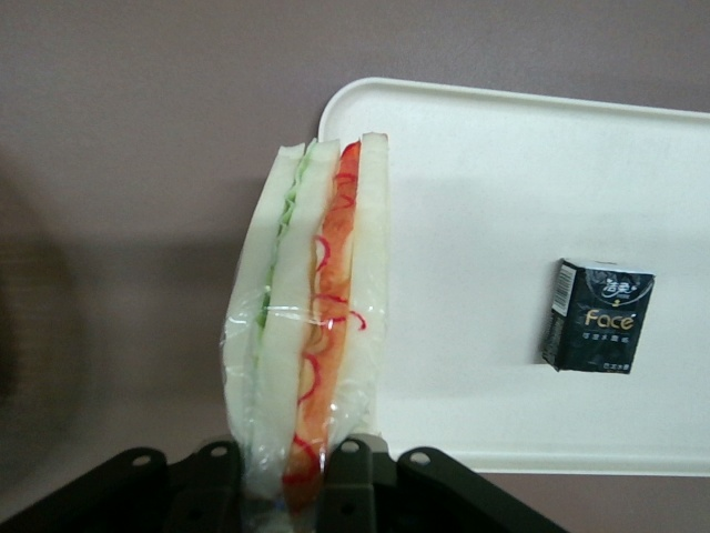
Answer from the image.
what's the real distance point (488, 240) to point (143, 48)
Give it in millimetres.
Just about 243 mm.
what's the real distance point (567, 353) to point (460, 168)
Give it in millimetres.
Just about 141 mm.
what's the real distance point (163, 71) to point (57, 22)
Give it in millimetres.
Just about 61 mm.
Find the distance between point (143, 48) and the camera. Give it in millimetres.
Approximately 250 mm.
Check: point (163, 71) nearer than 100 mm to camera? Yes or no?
No.
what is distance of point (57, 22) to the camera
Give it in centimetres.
24.4 cm.
